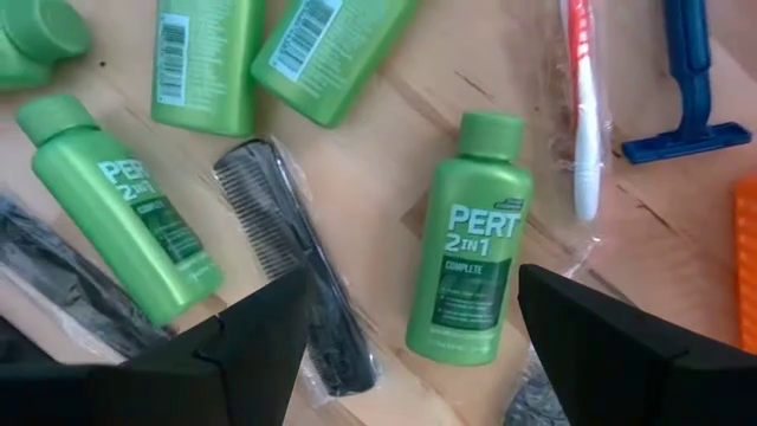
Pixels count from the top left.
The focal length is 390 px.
From the fingertips, the distance to the green Pert bottle at pixel (465, 241) comes to 3.7 centimeters.
